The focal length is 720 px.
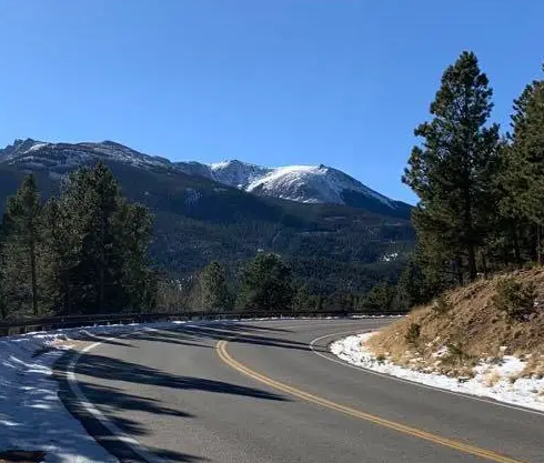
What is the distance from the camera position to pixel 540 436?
9960 mm

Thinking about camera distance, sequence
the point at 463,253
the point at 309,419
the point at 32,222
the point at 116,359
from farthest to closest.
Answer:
the point at 32,222
the point at 463,253
the point at 116,359
the point at 309,419

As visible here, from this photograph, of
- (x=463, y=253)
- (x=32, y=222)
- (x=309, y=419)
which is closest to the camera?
(x=309, y=419)

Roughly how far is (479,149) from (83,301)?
30.0 metres

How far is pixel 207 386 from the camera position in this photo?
49.2 ft

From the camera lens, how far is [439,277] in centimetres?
5264

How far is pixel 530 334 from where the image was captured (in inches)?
727

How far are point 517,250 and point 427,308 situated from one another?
22.8m

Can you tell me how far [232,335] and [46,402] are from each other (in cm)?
2304

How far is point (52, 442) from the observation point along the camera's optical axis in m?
8.74

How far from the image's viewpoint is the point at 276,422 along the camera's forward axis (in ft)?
35.1

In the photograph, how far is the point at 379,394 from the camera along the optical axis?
14.4m

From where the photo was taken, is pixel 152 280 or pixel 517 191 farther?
pixel 152 280

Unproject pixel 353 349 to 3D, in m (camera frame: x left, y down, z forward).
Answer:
(-3.10, 4.48, 27.59)

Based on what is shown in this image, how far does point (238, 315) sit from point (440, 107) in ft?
80.5

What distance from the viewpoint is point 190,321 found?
4842 centimetres

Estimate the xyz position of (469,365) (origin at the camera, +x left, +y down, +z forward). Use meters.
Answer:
(-4.91, 3.35, 18.17)

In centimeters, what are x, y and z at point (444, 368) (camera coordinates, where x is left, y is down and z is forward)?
(-446, 353, 1885)

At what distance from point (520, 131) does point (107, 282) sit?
30.5 m

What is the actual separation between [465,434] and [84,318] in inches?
1223

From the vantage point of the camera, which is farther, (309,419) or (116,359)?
(116,359)

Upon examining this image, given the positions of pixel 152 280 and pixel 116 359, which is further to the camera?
pixel 152 280

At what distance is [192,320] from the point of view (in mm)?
50266
